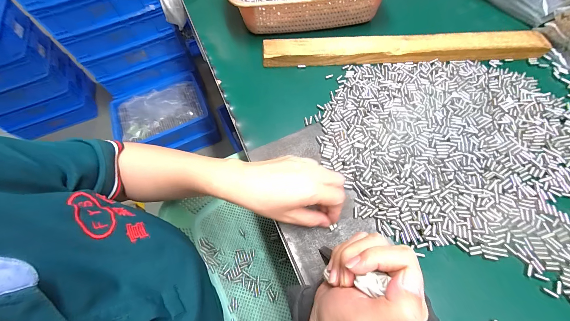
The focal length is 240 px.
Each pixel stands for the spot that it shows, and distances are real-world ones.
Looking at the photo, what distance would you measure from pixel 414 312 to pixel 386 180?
0.553 feet

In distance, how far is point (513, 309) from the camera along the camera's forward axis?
0.232 metres

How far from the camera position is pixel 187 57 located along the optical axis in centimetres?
107.5

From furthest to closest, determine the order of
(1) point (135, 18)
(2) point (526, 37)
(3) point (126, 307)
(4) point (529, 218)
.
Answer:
1. (1) point (135, 18)
2. (2) point (526, 37)
3. (4) point (529, 218)
4. (3) point (126, 307)

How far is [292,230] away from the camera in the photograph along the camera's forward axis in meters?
0.281

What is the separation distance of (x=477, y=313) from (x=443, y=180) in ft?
0.446

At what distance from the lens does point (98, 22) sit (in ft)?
2.736

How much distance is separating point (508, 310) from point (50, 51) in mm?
1665

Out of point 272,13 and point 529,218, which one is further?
point 272,13

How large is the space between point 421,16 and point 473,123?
31.4cm

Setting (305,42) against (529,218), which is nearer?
(529,218)

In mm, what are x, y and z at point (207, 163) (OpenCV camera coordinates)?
(-89, 3, 276)

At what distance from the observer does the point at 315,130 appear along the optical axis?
1.115ft

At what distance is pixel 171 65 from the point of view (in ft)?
3.538

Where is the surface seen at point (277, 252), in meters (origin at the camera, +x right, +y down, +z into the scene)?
(-0.012, 0.154, 0.405)

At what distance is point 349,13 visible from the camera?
0.409m

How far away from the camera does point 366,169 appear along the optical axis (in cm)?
29.3

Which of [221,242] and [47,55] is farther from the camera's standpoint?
[47,55]

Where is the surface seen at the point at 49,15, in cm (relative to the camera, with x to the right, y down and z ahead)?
(-73.0, -44.9, 74.6)

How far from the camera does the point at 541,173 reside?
0.293 metres

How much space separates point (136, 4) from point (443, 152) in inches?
40.54

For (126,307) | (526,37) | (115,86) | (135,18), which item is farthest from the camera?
(115,86)

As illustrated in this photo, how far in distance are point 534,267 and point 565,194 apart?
0.342ft
